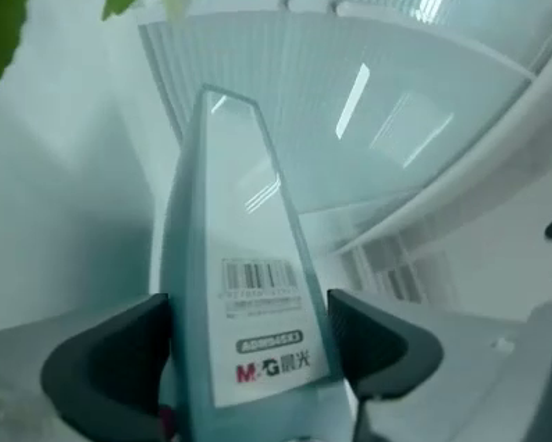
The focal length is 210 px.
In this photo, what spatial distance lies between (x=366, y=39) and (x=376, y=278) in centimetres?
344.8

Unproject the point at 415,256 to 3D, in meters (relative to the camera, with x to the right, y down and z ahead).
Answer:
(1.958, 0.540, 2.800)

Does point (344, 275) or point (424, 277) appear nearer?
point (424, 277)

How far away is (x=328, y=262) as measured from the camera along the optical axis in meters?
3.287

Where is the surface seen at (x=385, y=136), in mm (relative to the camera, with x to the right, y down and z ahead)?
(433, -308, 739)

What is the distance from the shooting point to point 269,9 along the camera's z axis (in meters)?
0.258

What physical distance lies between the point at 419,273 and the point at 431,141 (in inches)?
102.48

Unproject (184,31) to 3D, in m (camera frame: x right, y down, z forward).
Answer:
(-0.157, -0.343, 0.263)

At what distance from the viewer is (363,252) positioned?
3.373m

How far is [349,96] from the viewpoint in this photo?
1.698ft

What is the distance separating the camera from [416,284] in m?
2.855

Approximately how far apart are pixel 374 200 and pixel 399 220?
1064mm

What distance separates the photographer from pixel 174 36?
0.870 ft

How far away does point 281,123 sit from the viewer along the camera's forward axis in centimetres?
56.0

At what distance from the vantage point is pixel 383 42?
368 millimetres

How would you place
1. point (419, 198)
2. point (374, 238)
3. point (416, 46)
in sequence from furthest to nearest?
1. point (374, 238)
2. point (419, 198)
3. point (416, 46)

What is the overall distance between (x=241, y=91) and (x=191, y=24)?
7.51 inches

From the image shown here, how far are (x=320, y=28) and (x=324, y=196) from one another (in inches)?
34.74

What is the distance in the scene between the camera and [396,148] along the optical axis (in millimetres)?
832

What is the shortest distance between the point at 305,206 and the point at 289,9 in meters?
1.008

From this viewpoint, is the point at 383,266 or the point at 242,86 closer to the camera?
the point at 242,86

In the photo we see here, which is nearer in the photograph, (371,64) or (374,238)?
(371,64)

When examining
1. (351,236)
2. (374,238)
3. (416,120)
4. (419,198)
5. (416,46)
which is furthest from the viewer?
(374,238)
